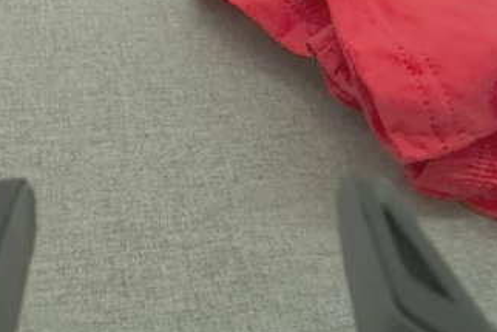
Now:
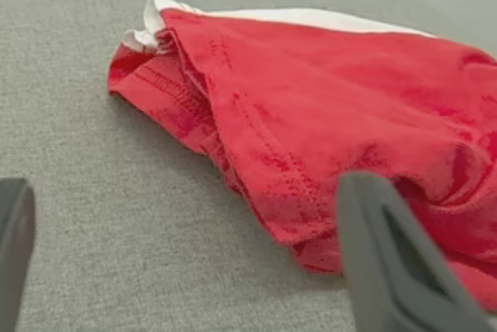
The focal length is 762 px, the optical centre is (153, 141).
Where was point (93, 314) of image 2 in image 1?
[177, 227]
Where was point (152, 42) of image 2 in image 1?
out of view
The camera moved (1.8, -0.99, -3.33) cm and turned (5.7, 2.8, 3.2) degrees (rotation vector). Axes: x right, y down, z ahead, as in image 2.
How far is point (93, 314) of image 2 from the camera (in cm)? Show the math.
Match in image 1: (177, 227)
Lens distortion: small
Corrected for the turn = (177, 227) rotated by (-5.7, -2.8, -3.2) degrees = (147, 304)
Disparity in x = 147 - 93 = 54 px
Pixels from centre = 147 - 153 = -6 px
Depth = (focal length × move right - pixels from centre × move ahead) / disparity = (762 × 1.8 - (-6) × (-3.33)) / 54 = (1371.6 - 19.98) / 54 = 1351.62 / 54 = 25.0 cm
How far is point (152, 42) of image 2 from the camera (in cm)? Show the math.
Match in image 1: out of view, so can't triangulate
Depth ≈ 33.0 cm
